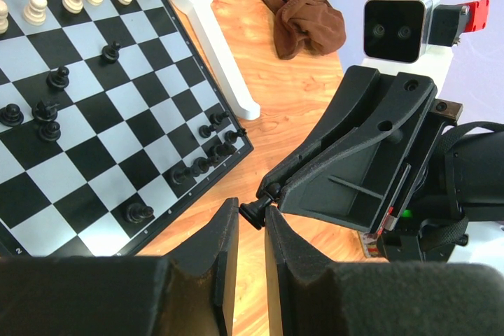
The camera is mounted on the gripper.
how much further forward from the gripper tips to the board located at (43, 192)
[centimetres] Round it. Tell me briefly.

Around 5 centimeters to go.

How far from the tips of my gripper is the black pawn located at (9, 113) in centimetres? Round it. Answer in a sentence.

Distance is 20 centimeters.

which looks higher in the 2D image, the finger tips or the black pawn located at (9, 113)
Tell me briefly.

The black pawn located at (9, 113) is higher in the 2D image.

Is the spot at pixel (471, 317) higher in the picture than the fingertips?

No.

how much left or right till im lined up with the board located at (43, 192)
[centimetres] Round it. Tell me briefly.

About 17 centimeters to the left.

